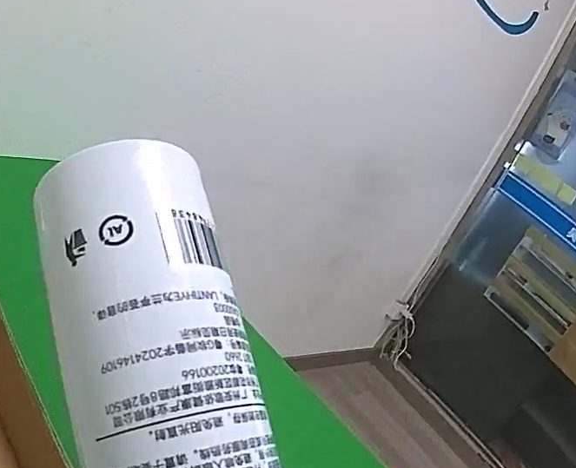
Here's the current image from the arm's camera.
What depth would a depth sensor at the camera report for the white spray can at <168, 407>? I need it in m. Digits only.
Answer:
0.10
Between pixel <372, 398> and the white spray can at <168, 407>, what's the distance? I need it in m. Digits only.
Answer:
2.24
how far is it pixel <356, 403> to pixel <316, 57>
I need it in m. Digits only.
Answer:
1.41
